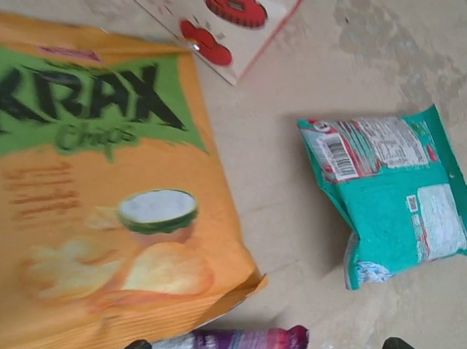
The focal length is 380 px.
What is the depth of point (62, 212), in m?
0.174
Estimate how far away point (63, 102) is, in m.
0.195
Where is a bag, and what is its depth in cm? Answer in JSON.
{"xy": [97, 236], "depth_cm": 17.8}
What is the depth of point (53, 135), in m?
0.185
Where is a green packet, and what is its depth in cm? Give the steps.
Pixel: (388, 171)
Edges: (374, 118), (418, 265)
Span in pixels = √((418 - 374)² + (265 - 118)²) = 153 px
True span ≈ 11.8 cm
Depth = focal length × true span / span in pixels = 380 × 11.8 / 153 = 29.3 cm
